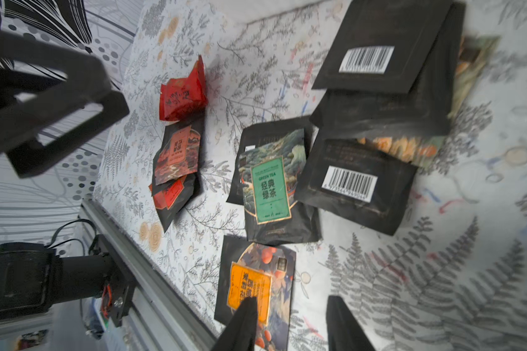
finger-to-dark sachet at pixel (280, 221) gap - 3.4 in
